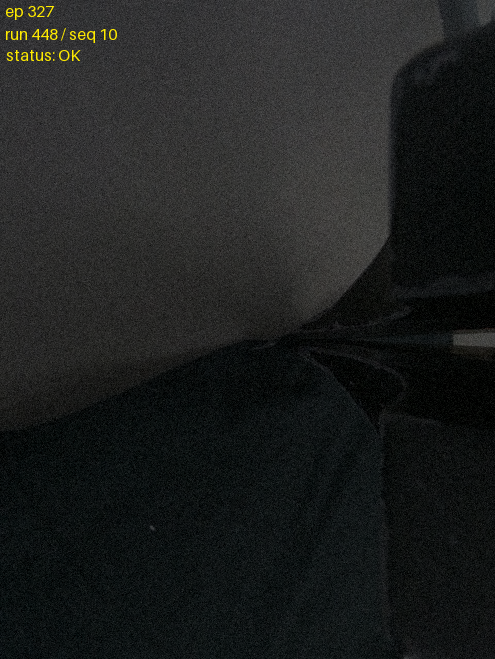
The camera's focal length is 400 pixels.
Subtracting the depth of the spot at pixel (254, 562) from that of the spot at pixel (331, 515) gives 25 millimetres.
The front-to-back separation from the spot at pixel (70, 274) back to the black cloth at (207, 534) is 35 millimetres.
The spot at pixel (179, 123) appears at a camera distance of 114 millimetres.
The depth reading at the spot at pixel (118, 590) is 116 millimetres.
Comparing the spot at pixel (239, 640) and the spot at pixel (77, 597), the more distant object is the spot at pixel (239, 640).
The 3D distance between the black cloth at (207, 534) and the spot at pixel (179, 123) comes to 129 millimetres.
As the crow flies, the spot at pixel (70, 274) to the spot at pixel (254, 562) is 122 millimetres.
